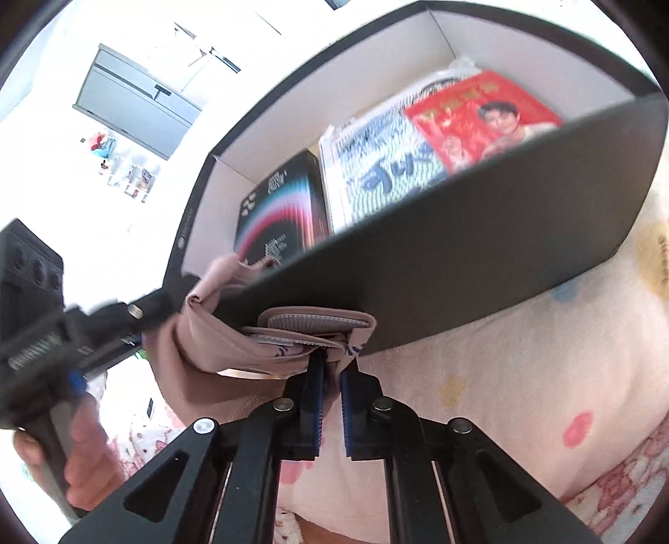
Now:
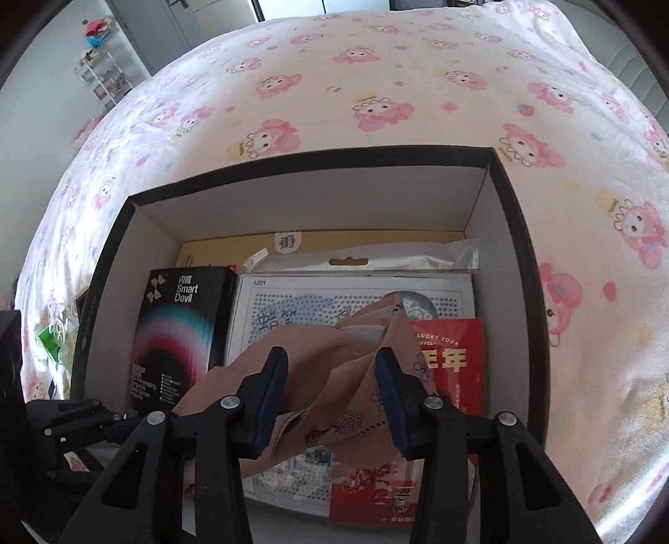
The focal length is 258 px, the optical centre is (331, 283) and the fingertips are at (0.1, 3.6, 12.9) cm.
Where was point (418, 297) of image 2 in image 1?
[444, 81]
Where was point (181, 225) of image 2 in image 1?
[255, 166]
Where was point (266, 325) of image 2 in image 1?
[351, 149]
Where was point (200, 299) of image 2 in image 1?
[291, 174]
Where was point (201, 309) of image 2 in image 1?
[294, 177]
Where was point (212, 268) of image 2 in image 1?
[293, 157]
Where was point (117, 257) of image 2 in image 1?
[208, 189]
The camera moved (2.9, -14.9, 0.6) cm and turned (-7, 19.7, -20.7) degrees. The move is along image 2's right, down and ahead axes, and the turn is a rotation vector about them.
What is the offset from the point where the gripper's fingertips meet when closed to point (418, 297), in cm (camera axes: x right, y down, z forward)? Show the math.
Same point in image 1: (444, 81)
Lens distortion: too large to triangulate
Estimated depth ~ 16.2 cm
Right of the camera ~ 5.7 cm
Down from the camera ~ 0.9 cm
Offset = (right, down, depth) - fingertips = (5.7, 0.9, 16.2) - (0.1, 3.6, 12.9) = (5.6, -2.7, 3.3) cm
Would the fingertips close on that exact spot? no
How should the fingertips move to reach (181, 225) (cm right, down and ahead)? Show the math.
Same point in image 1: (255, 166)
Lens distortion: too large to triangulate
Estimated depth ~ 20.2 cm
Right of the camera ~ -13.7 cm
Down from the camera ~ -5.3 cm
Offset = (right, down, depth) - fingertips = (-13.7, -5.3, 20.2) - (0.1, 3.6, 12.9) = (-13.8, -8.9, 7.3) cm
Would the fingertips close on that exact spot? no
